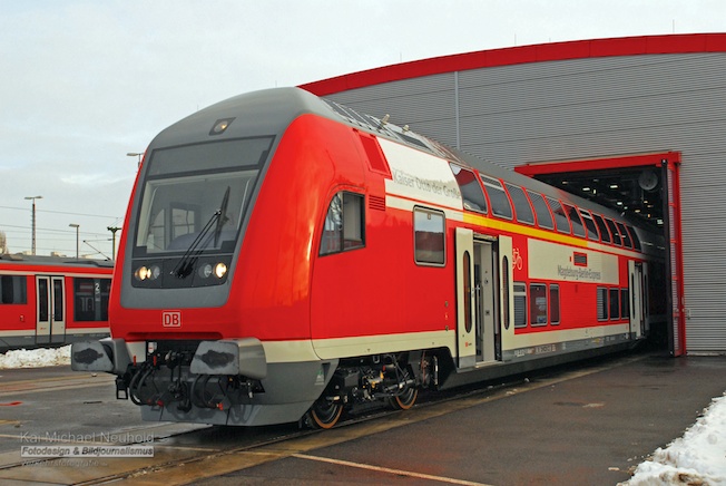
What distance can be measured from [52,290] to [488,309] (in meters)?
17.7

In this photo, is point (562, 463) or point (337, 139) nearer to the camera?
point (562, 463)

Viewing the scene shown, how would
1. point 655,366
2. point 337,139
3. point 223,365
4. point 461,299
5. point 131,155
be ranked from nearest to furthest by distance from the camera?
point 223,365
point 337,139
point 461,299
point 655,366
point 131,155

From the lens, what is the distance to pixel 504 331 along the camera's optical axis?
1420 cm

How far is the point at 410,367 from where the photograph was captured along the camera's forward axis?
11.4 m

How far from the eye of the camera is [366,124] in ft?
37.3

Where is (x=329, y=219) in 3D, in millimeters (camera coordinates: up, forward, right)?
(276, 9375, -392)

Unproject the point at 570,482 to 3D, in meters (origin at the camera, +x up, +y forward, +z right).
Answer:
(-2.10, 7.16, 1.83)

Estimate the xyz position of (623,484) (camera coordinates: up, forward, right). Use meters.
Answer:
(-2.01, 6.77, 2.17)

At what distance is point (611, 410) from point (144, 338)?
661 cm

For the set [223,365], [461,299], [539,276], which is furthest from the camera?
[539,276]

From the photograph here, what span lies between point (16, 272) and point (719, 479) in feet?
76.3

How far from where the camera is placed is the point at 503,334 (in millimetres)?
14141

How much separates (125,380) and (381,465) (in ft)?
10.7

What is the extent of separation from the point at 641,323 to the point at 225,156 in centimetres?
1769

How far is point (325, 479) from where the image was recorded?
7242 millimetres

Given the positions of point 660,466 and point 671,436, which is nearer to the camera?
point 660,466

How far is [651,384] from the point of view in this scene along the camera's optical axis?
15.2 m

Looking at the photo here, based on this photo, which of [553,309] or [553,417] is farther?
[553,309]

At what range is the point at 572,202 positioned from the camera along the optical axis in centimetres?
1928

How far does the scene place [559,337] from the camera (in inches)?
664

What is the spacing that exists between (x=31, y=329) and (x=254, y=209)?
19.7 meters

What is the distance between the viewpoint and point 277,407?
8.78m
